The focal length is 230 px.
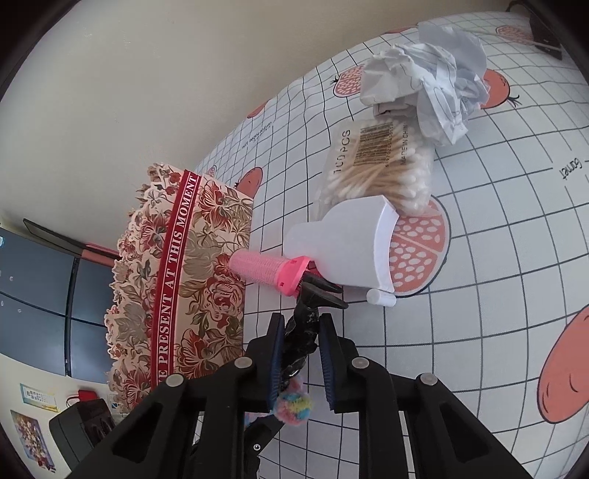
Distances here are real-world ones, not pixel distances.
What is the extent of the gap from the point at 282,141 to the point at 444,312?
0.251m

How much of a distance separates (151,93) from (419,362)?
0.613 metres

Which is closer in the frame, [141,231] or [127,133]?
[141,231]

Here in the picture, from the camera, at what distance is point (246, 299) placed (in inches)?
8.54

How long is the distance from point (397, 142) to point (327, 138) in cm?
10.7

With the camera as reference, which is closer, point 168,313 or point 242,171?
point 168,313

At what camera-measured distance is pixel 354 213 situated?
0.432ft

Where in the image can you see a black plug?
(545, 37)

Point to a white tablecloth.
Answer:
(497,258)

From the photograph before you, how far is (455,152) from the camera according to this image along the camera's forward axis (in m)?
0.114

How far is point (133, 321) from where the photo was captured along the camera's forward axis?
0.435ft

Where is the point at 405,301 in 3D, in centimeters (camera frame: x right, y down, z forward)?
(6.2, 2.4, 12.1)

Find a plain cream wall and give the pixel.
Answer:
(147, 92)

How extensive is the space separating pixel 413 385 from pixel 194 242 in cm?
18.9

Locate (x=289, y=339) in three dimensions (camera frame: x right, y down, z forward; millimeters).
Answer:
(-5, 40, 109)

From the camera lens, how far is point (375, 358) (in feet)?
0.404

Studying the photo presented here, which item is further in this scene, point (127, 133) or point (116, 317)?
point (127, 133)

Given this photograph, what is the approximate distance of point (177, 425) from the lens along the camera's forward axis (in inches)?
1.80

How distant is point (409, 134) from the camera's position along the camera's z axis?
0.106 meters

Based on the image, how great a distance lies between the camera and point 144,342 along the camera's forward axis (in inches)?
5.30

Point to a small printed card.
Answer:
(39, 398)
